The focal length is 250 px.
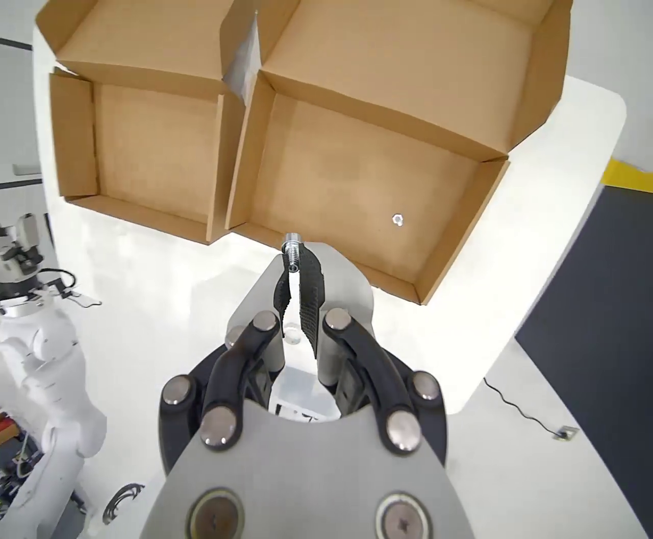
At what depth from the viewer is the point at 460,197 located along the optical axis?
0.34 meters

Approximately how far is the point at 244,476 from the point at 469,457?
2095 mm

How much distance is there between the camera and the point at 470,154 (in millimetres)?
312

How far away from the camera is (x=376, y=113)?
0.30 meters

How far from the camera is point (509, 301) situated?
0.38 meters

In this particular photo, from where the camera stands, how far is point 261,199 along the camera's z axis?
1.349ft

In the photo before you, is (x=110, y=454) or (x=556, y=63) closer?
(x=556, y=63)

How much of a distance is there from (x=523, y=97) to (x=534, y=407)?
68.19 inches

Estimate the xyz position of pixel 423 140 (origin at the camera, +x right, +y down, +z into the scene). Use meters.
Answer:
(0.146, -0.162, 0.326)

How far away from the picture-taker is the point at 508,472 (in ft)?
4.72

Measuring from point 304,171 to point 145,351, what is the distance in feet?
2.07

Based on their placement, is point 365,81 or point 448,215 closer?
point 365,81

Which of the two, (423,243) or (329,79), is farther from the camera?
(423,243)

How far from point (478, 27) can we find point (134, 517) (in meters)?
0.85

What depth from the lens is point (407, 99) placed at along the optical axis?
10.59 inches

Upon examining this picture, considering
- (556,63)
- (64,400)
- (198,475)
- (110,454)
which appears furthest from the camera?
(110,454)

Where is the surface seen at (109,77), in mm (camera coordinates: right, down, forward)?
(-330, -293, 370)

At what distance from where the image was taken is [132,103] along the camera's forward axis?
398 millimetres

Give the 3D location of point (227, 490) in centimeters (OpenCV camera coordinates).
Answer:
(-1.8, 4.7, 4.7)

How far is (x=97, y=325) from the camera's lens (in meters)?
1.63

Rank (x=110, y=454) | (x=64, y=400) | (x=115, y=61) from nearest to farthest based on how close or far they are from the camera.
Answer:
(x=115, y=61)
(x=64, y=400)
(x=110, y=454)

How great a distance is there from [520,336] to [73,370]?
1555 mm

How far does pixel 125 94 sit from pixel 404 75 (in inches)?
17.57
